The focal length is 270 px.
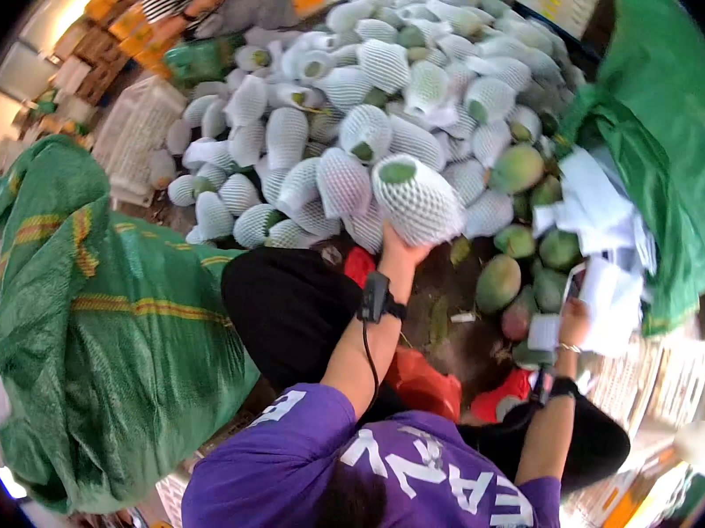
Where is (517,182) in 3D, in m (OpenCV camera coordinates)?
(0.416, -0.209, 0.573)

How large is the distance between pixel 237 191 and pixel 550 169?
92.2cm

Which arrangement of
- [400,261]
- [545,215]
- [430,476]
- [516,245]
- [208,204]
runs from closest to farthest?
[430,476] < [400,261] < [545,215] < [516,245] < [208,204]

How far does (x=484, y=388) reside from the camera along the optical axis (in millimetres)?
658

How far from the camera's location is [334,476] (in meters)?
0.163

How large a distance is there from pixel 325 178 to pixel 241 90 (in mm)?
466

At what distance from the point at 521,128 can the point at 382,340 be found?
65.3 cm

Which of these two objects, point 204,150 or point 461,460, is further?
point 204,150

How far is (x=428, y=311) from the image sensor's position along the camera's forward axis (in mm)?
718

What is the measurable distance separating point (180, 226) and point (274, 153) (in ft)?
1.828

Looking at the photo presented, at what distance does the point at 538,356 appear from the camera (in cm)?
55.6

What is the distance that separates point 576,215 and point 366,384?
0.559 metres

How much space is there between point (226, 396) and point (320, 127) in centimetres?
72.8

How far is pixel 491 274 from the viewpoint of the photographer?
614mm

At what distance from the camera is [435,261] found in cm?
73.0

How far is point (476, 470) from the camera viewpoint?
0.709 ft

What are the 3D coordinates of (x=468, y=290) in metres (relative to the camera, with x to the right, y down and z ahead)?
(0.321, 0.074, 0.704)

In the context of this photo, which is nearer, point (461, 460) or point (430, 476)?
point (430, 476)

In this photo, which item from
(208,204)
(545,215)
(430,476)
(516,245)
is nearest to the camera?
(430,476)

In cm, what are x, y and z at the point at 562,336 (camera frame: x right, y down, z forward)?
(40.0, 13.9, 39.0)

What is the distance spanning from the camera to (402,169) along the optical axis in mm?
361

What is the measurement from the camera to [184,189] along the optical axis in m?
0.841

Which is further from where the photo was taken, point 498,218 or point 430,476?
point 498,218
